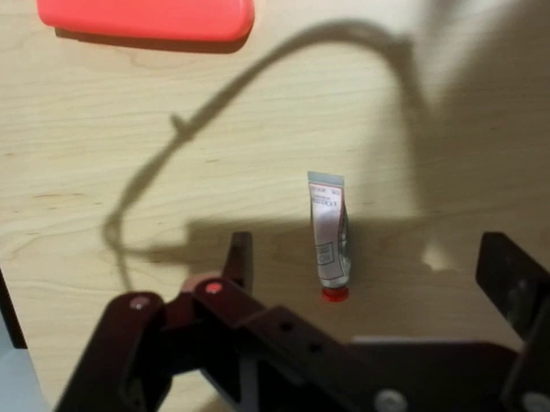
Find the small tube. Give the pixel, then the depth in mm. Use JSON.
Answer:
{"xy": [329, 234], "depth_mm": 244}

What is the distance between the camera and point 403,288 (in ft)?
0.880

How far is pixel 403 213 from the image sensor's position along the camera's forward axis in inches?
9.96

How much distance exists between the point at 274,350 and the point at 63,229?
26.3 cm

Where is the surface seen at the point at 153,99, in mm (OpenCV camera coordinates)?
(-74, -65, 260)

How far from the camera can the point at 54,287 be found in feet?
1.047

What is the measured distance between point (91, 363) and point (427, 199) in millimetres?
208

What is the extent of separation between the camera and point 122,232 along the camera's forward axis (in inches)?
11.54

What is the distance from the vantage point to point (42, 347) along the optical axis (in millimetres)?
341

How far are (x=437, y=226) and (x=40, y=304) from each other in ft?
0.965

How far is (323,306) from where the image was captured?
283 mm

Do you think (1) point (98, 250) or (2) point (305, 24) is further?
(1) point (98, 250)

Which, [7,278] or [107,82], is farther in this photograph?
[7,278]

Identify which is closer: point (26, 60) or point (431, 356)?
point (431, 356)

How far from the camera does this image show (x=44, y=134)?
282mm

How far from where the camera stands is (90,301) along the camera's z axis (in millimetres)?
317

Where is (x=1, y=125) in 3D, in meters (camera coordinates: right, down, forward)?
(-0.181, -0.054, 0.286)
